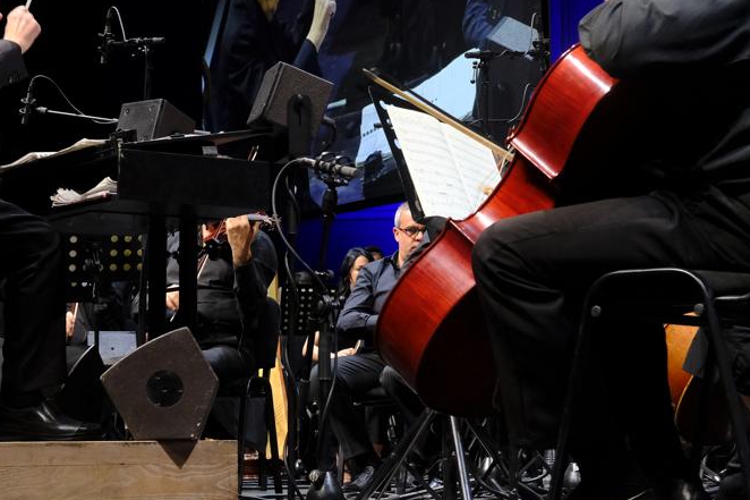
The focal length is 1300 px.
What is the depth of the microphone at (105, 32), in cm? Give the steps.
Opposite edges: (108, 8), (106, 63)
Actual span across the view ~ 26.7 cm
Apparent span = sqrt((108 - 106)**2 + (63 - 8)**2) = 55 px
Depth = focal length * actual span / apparent span = 1300 * 26.7 / 55 = 631.1 cm
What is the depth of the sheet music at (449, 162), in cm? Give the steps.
Opposite edges: (386, 106), (474, 212)
Actual span across the view ~ 36.1 cm
Apparent span = sqrt((474 - 386)**2 + (212 - 106)**2) = 138 px
Depth = focal length * actual span / apparent span = 1300 * 36.1 / 138 = 340.1 cm
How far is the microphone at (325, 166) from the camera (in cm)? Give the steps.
Opposite edges: (293, 159), (359, 174)
Actual span across the view ~ 21.1 cm
Apparent span = sqrt((359 - 293)**2 + (174 - 159)**2) = 68 px
Depth = focal length * actual span / apparent span = 1300 * 21.1 / 68 = 403.4 cm
